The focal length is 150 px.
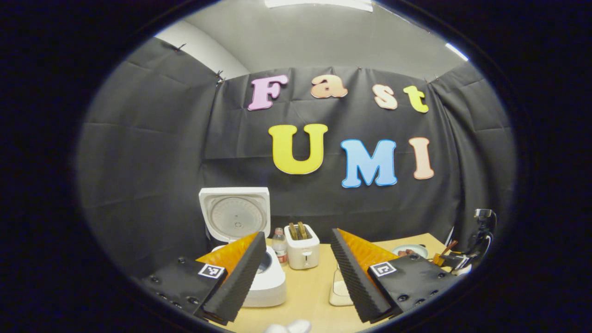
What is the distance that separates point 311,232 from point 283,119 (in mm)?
797

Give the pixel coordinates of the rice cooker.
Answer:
(266, 288)

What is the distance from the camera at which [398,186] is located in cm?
78.3

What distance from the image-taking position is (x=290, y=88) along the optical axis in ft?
3.159

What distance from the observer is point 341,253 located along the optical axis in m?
0.102

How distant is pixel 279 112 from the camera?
3.124 feet

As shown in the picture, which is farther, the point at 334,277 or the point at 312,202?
the point at 312,202

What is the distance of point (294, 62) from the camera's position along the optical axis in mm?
2169

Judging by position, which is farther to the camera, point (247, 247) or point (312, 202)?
point (312, 202)

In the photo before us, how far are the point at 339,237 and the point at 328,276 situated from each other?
55.2 centimetres

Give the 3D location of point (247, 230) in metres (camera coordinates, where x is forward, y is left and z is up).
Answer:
(0.543, 0.202, -0.290)

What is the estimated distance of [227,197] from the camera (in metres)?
0.484

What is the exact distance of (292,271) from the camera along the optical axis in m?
0.519

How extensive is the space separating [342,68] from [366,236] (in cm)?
144.6

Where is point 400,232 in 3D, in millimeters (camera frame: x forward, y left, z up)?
(769, -749, -519)

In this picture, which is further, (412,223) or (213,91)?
(213,91)

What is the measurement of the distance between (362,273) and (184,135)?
1142 millimetres

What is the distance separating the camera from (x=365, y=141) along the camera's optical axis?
84.2 cm
